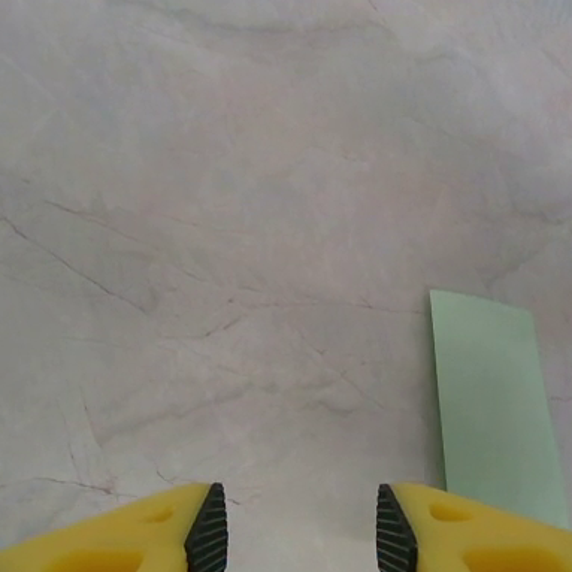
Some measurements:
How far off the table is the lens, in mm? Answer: 218 mm.
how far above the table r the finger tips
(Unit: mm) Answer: 135 mm.
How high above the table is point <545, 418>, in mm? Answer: 0 mm.
